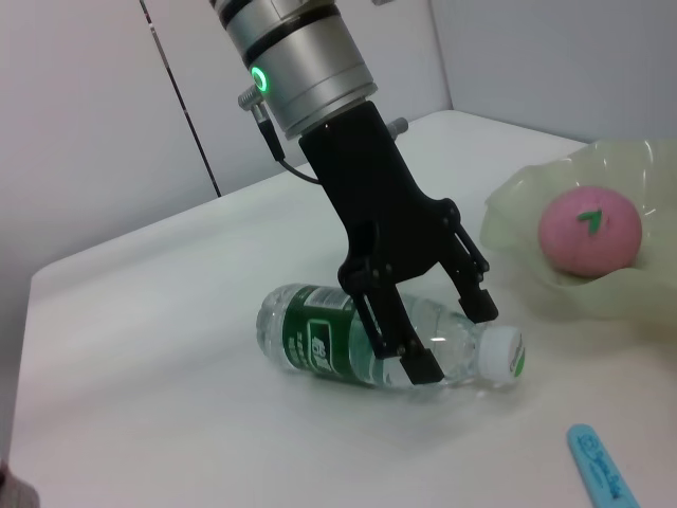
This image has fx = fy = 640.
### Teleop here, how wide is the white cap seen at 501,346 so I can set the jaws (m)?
0.026

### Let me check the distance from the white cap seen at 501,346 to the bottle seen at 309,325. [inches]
4.7

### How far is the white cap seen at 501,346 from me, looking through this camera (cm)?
36.3

